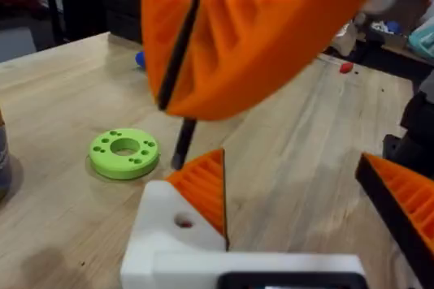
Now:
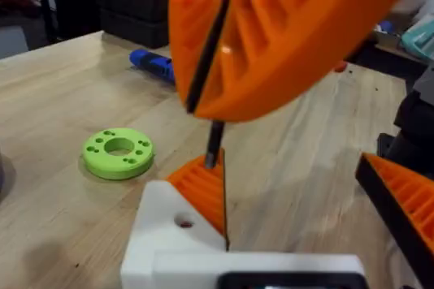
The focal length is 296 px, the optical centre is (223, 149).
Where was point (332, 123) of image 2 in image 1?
[338, 124]
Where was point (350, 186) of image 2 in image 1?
[356, 187]
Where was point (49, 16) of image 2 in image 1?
[56, 18]
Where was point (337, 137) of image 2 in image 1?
[343, 138]
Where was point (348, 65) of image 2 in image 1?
[354, 66]
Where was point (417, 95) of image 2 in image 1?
[423, 96]
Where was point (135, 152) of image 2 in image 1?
[140, 152]
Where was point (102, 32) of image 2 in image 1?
[108, 33]
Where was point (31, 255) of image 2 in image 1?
[38, 253]
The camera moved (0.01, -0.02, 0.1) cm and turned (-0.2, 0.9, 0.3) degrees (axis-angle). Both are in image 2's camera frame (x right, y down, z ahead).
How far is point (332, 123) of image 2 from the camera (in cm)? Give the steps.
Same point in image 1: (338, 124)
Lens distortion: small
Corrected for the turn = (338, 124) rotated by (0.2, -0.9, -0.3) degrees = (333, 123)
Disparity in x = 333 - 332 = 1 px, too small to triangulate
Estimated depth: about 58.3 cm
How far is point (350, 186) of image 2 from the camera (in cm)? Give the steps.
Same point in image 1: (356, 187)
Lens distortion: small
Corrected for the turn = (356, 187) rotated by (0.2, -0.9, -0.3) degrees = (351, 185)
Disparity in x = 351 - 350 = 1 px, too small to triangulate
Estimated depth: about 44.2 cm
